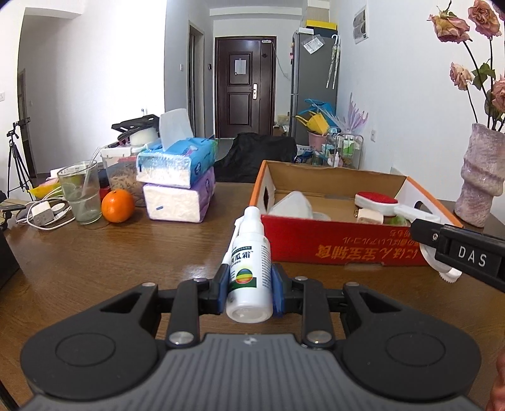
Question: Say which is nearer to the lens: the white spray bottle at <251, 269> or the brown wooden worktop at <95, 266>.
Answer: Pretty sure it's the white spray bottle.

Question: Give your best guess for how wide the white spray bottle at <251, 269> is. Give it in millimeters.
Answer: 26mm or so.

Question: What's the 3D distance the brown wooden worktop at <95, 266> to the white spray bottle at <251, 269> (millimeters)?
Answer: I'd say 272mm.

